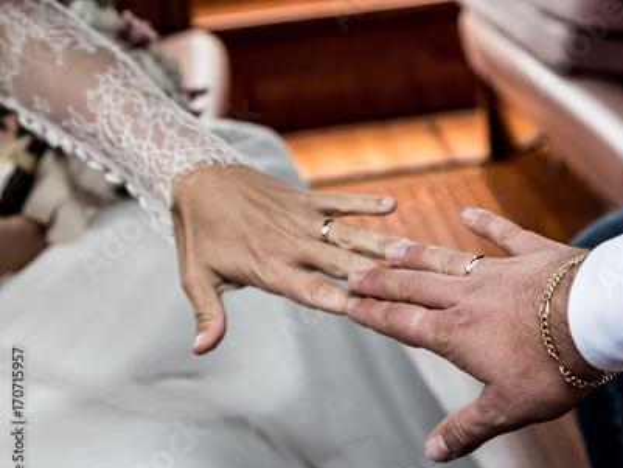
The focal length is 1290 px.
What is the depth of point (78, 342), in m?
0.984
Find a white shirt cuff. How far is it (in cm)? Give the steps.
Pixel: (612, 310)
Edge pixels: (603, 243), (620, 370)
Span in the image = √((620 − 603)² + (370 − 243)²) = 128 px
True span ≈ 7.9 cm
Distance = focal length × true span / span in the image = 1290 × 7.9 / 128 = 79.6 cm
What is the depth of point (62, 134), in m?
1.010
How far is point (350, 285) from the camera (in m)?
0.893
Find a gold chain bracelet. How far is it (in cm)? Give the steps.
Pixel: (550, 339)
Edge pixels: (550, 279), (578, 387)
Span in the image = √((578 − 550)² + (387 − 279)²) = 112 px
True span ≈ 7.1 cm
Distance = focal length × true span / span in the image = 1290 × 7.1 / 112 = 81.8 cm
